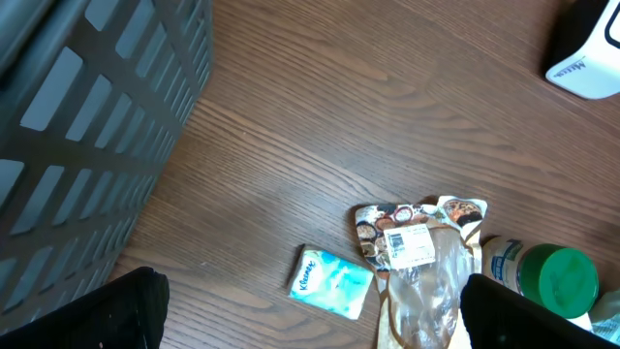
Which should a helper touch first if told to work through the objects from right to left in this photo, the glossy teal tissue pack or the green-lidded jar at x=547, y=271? the green-lidded jar
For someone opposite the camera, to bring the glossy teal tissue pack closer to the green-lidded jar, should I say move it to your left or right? left
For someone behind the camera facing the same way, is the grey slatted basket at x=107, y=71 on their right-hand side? no
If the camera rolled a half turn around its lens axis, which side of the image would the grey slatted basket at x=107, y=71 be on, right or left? right
